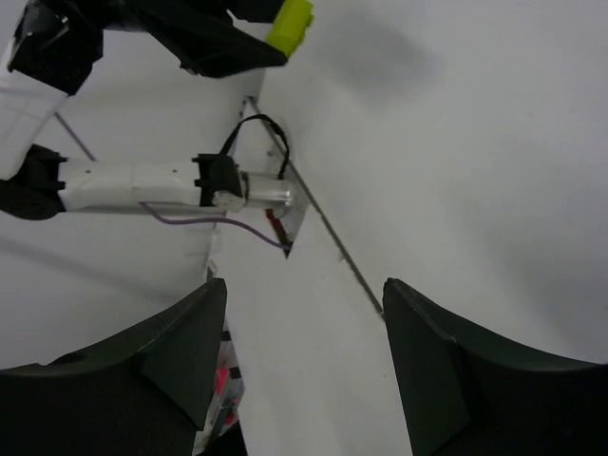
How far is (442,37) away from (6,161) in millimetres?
520

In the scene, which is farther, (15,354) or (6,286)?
(15,354)

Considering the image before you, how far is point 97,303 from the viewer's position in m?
1.165

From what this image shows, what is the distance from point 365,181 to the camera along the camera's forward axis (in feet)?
1.624

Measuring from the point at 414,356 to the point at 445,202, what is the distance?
301 mm

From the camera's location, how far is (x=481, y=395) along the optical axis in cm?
6.6

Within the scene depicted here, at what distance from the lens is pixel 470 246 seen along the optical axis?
0.353 meters

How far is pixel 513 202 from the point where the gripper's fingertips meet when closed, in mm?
247

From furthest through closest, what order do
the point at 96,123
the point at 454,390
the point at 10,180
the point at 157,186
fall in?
the point at 96,123
the point at 157,186
the point at 10,180
the point at 454,390

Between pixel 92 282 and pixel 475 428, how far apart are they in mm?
1246

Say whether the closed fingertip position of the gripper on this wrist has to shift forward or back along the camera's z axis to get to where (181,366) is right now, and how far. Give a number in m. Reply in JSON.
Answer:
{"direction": "back", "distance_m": 0.053}

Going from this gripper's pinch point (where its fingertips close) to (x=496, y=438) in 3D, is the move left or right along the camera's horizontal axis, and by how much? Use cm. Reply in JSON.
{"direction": "right", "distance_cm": 3.5}

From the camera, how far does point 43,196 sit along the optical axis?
0.497m

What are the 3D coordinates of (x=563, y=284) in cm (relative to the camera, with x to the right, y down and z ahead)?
(19.2, 3.9, 28.0)

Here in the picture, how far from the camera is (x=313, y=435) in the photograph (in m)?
0.598

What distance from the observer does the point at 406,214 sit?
42.9 cm

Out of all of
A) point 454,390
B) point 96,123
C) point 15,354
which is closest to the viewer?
point 454,390

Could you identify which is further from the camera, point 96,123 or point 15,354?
point 15,354

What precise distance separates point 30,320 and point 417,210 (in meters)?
1.221

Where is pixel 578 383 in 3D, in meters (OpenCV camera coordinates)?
(0.032, 0.018, 0.044)

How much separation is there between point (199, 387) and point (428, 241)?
0.330 meters

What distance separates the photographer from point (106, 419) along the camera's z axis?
0.061 meters

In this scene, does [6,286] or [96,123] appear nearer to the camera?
[96,123]

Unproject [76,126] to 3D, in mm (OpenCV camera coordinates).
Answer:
(-520, -235, 820)

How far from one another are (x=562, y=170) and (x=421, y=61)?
0.203 meters

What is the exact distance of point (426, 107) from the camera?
1.320 ft

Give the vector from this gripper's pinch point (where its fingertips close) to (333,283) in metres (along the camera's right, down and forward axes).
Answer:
(0.037, 0.053, 0.400)
